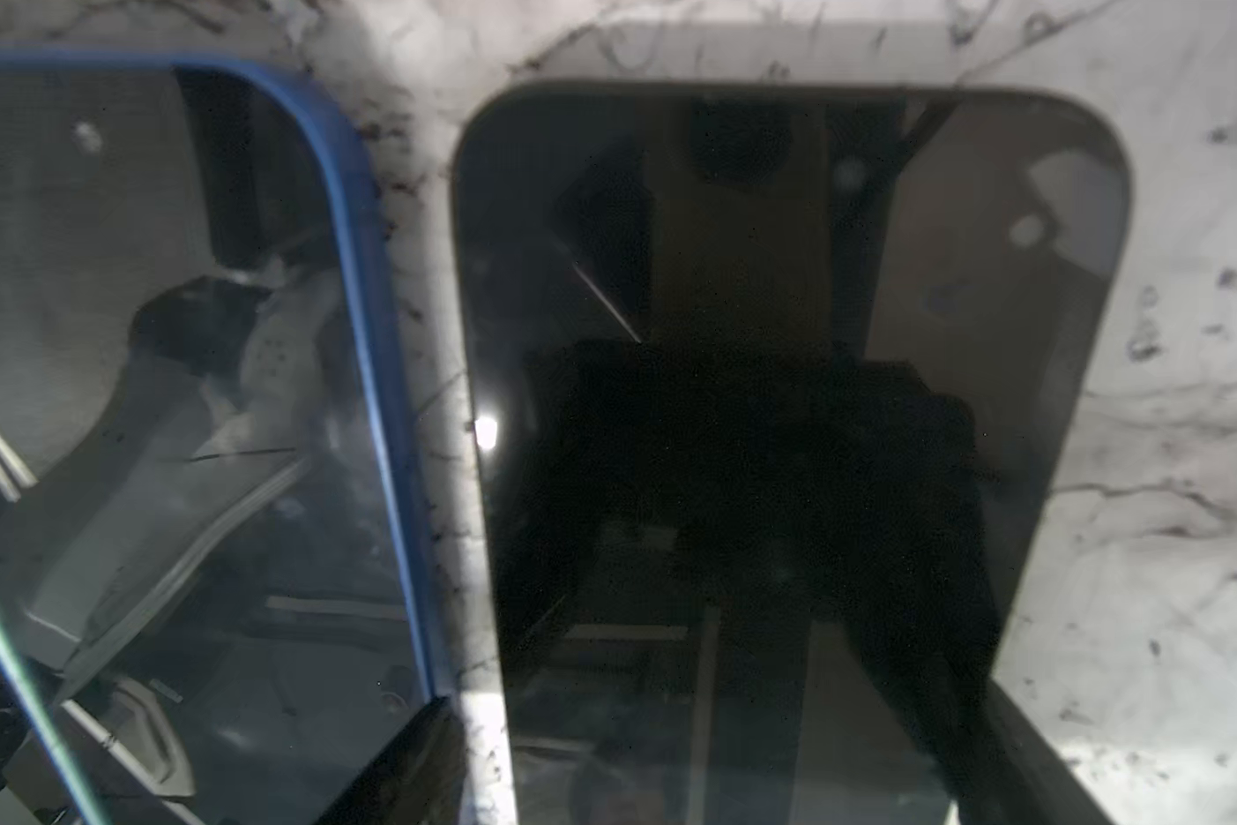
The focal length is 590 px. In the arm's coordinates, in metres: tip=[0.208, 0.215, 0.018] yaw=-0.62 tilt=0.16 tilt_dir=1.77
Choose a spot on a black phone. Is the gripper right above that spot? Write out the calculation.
Black phone: at (789, 438)
Where the gripper would land: (660, 733)
Offset right in the picture ≈ 0.017 m
Offset up in the picture ≈ 0.049 m
Picture right, in the arm's axes = (cos(yaw), sin(yaw)) = (cos(-0.62), sin(-0.62)) = (0.814, -0.581)
Picture up, in the arm's axes = (-sin(yaw), cos(yaw)) = (0.581, 0.814)
Move = offset right × picture right + offset up × picture up = 0.017 × (0.814, -0.581) + 0.049 × (0.581, 0.814) = (0.042, 0.030) m
Target = tip + move = (0.208, 0.215) + (0.042, 0.030) = (0.250, 0.245) m
Length of the move = √(0.042² + 0.030²) = 0.052 m
Lined up (within 0.02 m)? 0.052 ≥ 0.02, so no
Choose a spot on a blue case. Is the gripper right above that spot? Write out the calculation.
Blue case: at (119, 438)
Where the gripper would land: (660, 733)
Offset right in the picture ≈ -0.072 m
Offset up in the picture ≈ 0.047 m
Picture right, in the arm's axes = (cos(yaw), sin(yaw)) = (cos(-0.62), sin(-0.62)) = (0.814, -0.581)
Picture up, in the arm's axes = (-sin(yaw), cos(yaw)) = (0.581, 0.814)
Move = offset right × picture right + offset up × picture up = -0.072 × (0.814, -0.581) + 0.047 × (0.581, 0.814) = (-0.031, 0.080) m
Target = tip + move = (0.208, 0.215) + (-0.031, 0.080) = (0.177, 0.295) m
Length of the move = √((-0.031)² + 0.080²) = 0.086 m
Lined up (within 0.02 m)? 0.086 ≥ 0.02, so no
